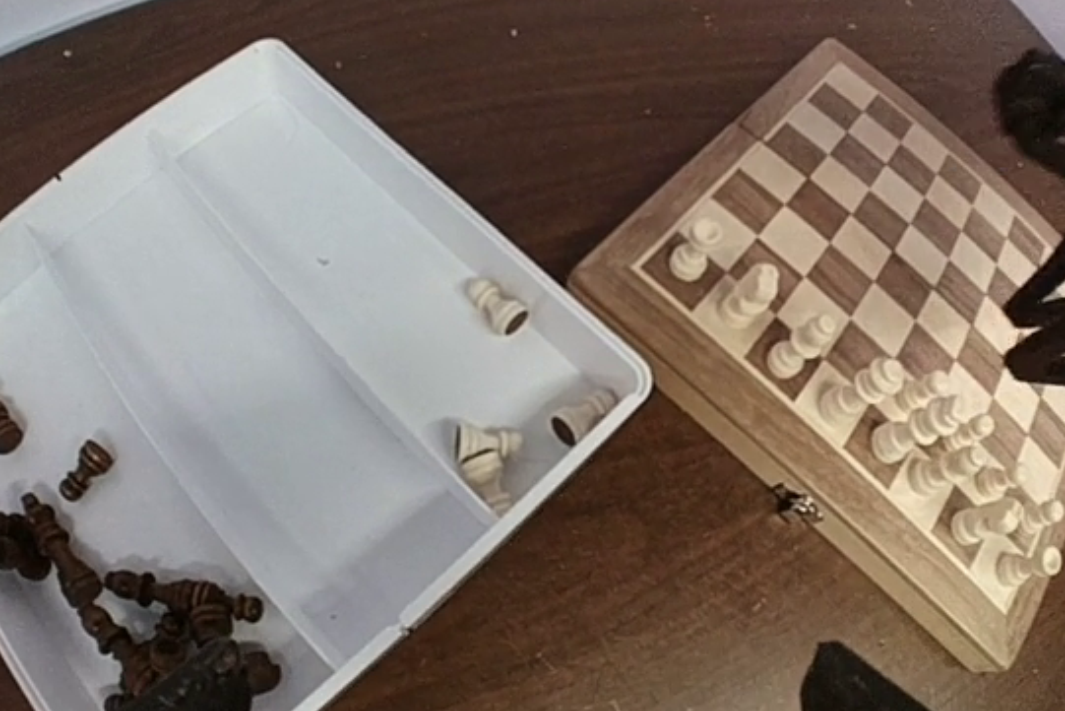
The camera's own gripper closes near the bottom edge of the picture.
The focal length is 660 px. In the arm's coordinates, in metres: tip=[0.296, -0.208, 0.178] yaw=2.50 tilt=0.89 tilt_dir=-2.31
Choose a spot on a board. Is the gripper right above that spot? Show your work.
Board: pixel (890, 231)
Spot straight below the gripper: (481, 664)
Offset right in the image ≈ 0.216 m
Offset up in the image ≈ 0.207 m
Image right, in the arm's axes = (cos(yaw), sin(yaw)) = (cos(2.50), sin(2.50)) = (-0.801, 0.598)
Image up, in the arm's axes = (-sin(yaw), cos(yaw)) = (-0.598, -0.801)
Move = offset right × image right + offset up × image up = 0.216 × (-0.801, 0.598) + 0.207 × (-0.598, -0.801) = (-0.297, -0.037) m
Goal = tip + move = (0.296, -0.208) + (-0.297, -0.037) = (-0.001, -0.245) m
Length of the move = √((-0.297)² + (-0.037)²) = 0.299 m
Lined up (within 0.02 m)? 0.299 ≥ 0.02, so no
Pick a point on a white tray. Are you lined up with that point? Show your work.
White tray: pixel (225, 300)
Spot straight below the gripper: (481, 664)
Offset right in the image ≈ -0.126 m
Offset up in the image ≈ 0.153 m
Image right, in the arm's axes = (cos(yaw), sin(yaw)) = (cos(2.50), sin(2.50)) = (-0.801, 0.598)
Image up, in the arm's axes = (-sin(yaw), cos(yaw)) = (-0.598, -0.801)
Move = offset right × image right + offset up × image up = -0.126 × (-0.801, 0.598) + 0.153 × (-0.598, -0.801) = (0.009, -0.198) m
Goal = tip + move = (0.296, -0.208) + (0.009, -0.198) = (0.305, -0.406) m
Length of the move = √(0.009² + (-0.198)²) = 0.198 m
Lined up (within 0.02 m)? 0.198 ≥ 0.02, so no
